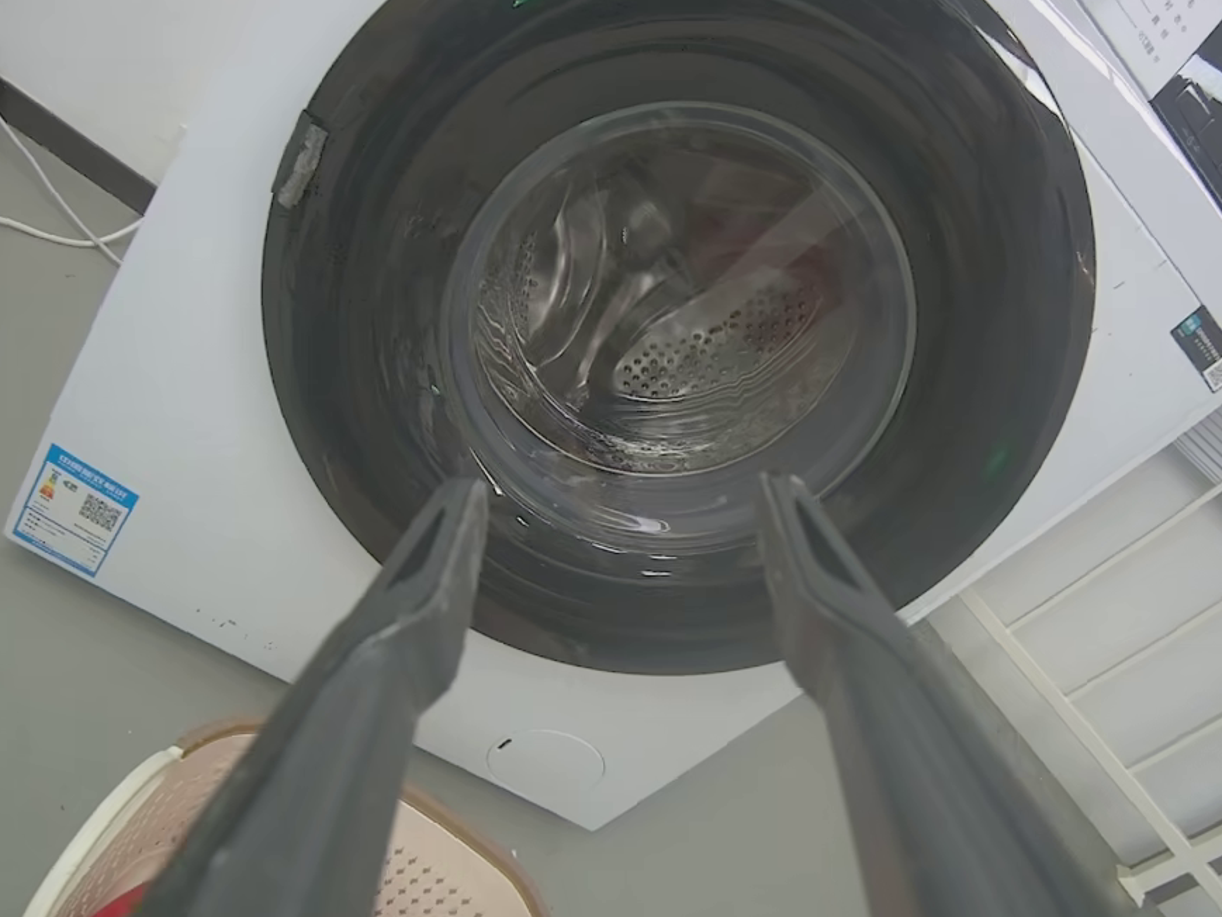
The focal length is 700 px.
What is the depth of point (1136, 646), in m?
1.459
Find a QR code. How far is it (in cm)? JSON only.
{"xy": [96, 511], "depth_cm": 52.3}
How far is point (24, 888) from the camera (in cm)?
42.5
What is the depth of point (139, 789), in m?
0.369
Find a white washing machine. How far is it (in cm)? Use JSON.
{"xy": [620, 236], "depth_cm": 45.7}
